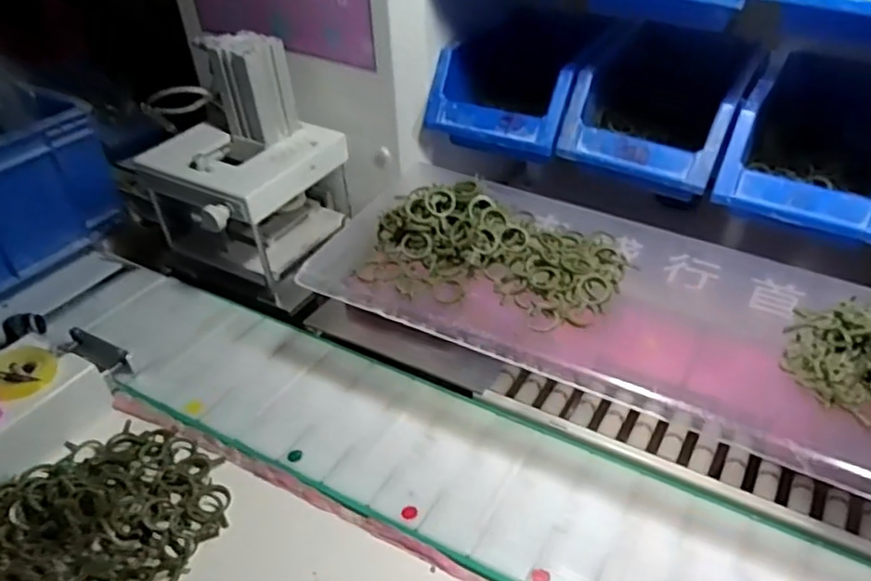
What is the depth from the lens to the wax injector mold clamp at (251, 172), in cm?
57.5
